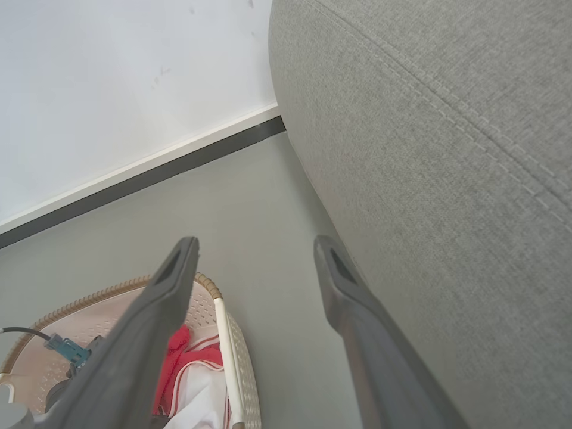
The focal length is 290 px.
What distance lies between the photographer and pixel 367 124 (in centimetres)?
18.8

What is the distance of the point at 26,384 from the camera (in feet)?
1.041

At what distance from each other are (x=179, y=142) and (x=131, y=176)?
0.127m

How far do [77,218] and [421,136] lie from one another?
744 mm

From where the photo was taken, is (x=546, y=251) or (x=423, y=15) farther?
(x=423, y=15)

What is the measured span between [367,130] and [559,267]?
12.0cm

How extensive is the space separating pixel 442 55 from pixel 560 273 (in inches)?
4.37

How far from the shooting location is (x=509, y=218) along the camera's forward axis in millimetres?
116

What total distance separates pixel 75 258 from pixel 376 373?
0.705 metres

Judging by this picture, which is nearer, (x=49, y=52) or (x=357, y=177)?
(x=357, y=177)

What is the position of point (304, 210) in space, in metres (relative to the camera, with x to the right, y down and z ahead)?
(0.032, -0.008, 0.510)

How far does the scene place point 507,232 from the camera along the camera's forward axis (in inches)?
4.55

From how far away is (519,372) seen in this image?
0.111m

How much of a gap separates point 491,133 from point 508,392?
0.107 m

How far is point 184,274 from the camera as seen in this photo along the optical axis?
0.088 metres

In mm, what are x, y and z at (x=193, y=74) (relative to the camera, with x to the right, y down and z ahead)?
(-160, -240, 504)

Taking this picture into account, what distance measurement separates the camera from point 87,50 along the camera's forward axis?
0.435 metres

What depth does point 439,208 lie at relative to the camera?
0.143 metres

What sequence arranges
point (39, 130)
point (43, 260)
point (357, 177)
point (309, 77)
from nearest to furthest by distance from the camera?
point (357, 177)
point (309, 77)
point (39, 130)
point (43, 260)

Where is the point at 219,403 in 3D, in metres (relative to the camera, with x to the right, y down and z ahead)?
(-0.069, 0.196, 0.281)

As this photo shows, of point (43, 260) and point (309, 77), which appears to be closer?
point (309, 77)

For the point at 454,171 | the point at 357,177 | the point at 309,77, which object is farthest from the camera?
the point at 309,77

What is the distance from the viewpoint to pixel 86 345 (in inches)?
14.56
